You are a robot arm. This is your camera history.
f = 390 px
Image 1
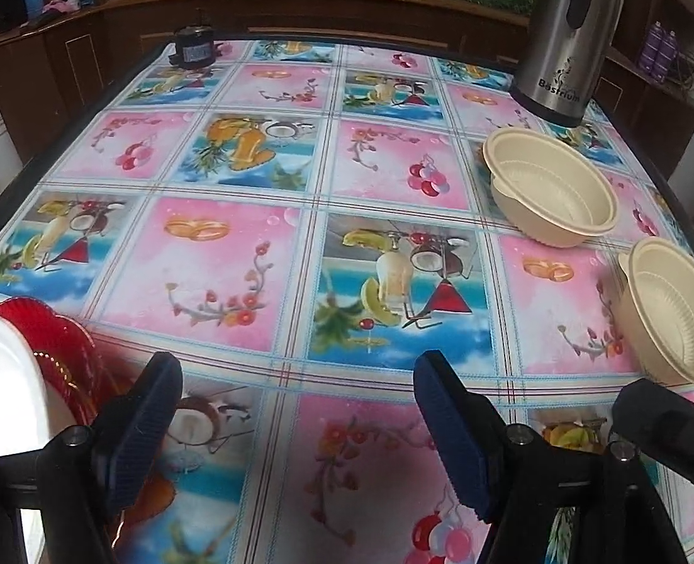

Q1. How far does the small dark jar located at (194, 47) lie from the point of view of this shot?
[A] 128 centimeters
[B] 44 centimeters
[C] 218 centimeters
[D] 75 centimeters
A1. B

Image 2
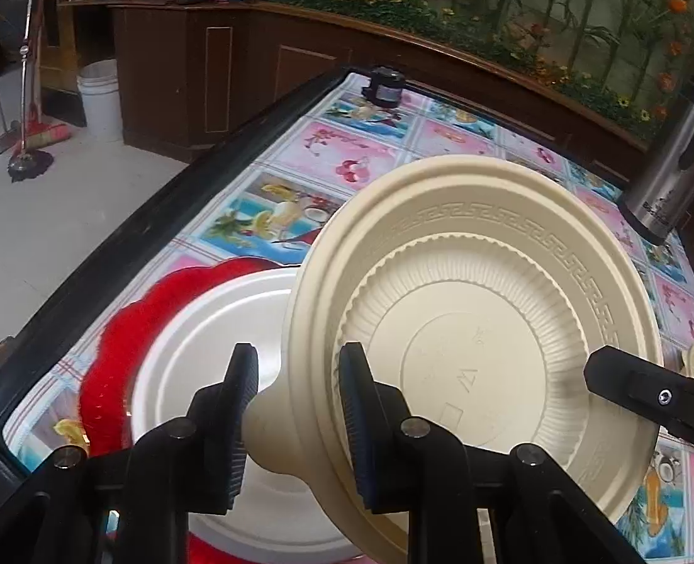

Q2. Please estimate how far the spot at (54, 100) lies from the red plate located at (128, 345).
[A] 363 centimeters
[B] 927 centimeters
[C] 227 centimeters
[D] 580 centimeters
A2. C

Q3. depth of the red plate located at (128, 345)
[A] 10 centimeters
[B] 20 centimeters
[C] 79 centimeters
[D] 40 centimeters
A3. B

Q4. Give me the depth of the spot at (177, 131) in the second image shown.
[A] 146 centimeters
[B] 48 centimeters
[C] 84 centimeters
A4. A

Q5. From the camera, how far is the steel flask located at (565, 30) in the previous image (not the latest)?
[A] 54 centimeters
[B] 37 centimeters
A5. B

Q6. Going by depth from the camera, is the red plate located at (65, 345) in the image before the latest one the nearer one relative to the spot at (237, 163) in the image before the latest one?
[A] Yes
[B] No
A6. A

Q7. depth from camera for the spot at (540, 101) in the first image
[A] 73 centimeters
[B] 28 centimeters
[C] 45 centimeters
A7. C

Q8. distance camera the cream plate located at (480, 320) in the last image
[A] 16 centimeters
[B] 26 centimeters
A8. A

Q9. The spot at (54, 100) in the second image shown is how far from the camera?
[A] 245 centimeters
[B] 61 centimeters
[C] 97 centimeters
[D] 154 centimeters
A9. D

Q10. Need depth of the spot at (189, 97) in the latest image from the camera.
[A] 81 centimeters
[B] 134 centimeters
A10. B

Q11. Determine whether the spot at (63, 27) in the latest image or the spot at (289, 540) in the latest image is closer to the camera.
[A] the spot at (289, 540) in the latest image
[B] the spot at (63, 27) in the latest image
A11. A

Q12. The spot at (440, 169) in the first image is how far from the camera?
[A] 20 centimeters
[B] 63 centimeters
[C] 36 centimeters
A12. C

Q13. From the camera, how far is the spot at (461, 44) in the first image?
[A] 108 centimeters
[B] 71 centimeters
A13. A

